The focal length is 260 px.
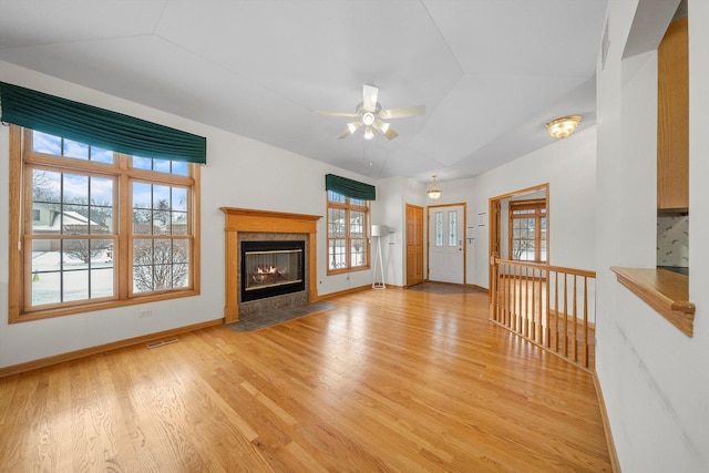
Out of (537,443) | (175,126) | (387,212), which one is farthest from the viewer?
(387,212)

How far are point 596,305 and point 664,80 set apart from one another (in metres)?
1.73

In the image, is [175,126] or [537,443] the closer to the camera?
[537,443]

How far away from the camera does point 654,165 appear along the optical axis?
1.25 metres

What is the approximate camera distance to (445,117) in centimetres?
358

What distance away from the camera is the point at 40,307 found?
8.36 feet

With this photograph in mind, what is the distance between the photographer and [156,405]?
1.91 metres

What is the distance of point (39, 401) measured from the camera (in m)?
1.96

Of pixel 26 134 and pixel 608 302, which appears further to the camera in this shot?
pixel 26 134

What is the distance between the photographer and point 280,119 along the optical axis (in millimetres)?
3615

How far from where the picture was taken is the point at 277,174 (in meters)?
4.44

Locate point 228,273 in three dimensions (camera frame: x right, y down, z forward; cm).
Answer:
(-183, 53, 378)

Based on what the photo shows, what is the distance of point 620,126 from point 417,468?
7.01ft

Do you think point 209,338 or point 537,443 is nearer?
point 537,443

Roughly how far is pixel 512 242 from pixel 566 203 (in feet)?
17.5

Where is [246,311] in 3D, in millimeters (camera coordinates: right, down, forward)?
(-1663, 1160, 4004)

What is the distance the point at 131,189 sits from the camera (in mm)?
3057

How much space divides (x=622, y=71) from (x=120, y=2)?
3.34 m

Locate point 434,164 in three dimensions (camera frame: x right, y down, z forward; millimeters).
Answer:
(1678, -1504, 5434)

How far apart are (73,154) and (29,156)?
0.31 m

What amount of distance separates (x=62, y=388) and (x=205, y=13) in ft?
10.6

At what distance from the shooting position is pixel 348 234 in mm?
6008

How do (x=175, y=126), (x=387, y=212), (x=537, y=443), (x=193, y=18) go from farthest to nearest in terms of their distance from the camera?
(x=387, y=212), (x=175, y=126), (x=193, y=18), (x=537, y=443)
